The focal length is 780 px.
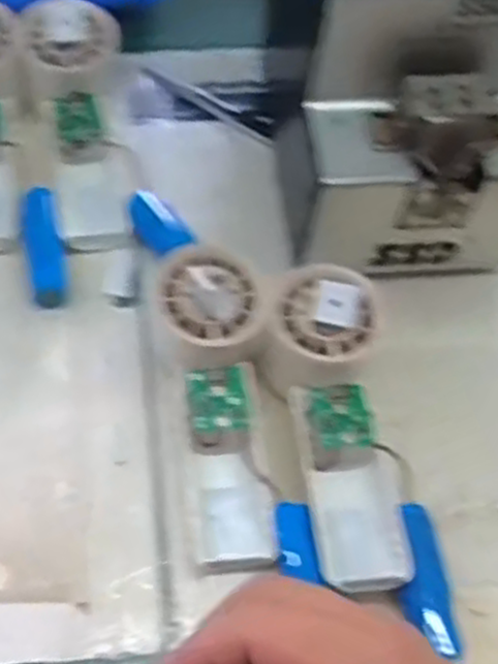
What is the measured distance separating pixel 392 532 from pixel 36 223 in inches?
10.25

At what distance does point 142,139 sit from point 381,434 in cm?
25.0

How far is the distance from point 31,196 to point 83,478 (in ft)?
0.570

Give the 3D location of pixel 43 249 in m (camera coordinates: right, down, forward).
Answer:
(-0.117, -0.047, 0.446)

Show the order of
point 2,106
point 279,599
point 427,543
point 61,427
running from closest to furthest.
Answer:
point 279,599
point 427,543
point 61,427
point 2,106

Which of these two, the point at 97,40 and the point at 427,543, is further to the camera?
the point at 97,40

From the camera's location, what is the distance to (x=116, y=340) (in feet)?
1.421

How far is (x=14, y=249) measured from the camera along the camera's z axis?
44.9cm

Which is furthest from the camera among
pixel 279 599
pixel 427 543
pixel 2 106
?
pixel 2 106

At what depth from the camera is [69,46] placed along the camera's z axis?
48.6 cm

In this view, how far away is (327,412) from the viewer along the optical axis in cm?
37.8

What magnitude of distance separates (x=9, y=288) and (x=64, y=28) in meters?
0.165

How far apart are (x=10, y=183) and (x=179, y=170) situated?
0.111 meters

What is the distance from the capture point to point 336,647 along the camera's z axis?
0.800 feet

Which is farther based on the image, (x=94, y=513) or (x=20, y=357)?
(x=20, y=357)

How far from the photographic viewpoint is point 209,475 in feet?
1.256

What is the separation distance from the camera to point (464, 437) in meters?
0.427

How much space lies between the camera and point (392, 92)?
1.407 feet

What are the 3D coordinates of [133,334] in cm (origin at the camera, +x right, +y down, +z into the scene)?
(-6.5, 0.2, 43.6)

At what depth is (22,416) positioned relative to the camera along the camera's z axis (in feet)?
1.334

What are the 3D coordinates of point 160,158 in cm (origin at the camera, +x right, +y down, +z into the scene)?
(-5.9, -11.2, 52.4)

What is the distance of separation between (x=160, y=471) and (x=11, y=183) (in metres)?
0.200
